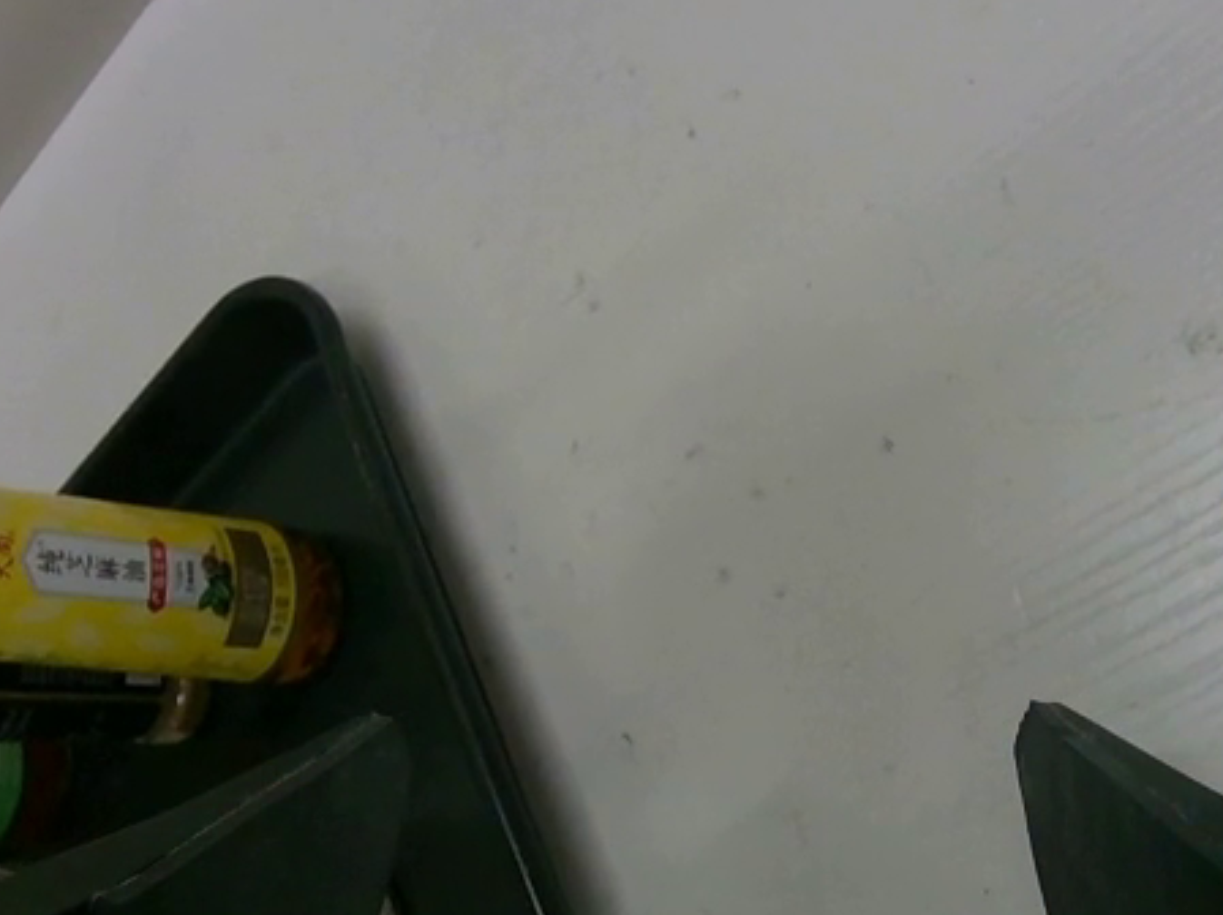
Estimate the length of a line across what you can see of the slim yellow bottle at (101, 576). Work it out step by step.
Real size ~ 3.8 cm
Edge pixels: (90, 664), (111, 502)
Apparent size = sqrt((111 - 90)**2 + (664 - 502)**2) = 163 px
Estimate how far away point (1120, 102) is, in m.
0.200
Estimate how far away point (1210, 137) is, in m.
0.191
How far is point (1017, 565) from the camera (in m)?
0.201
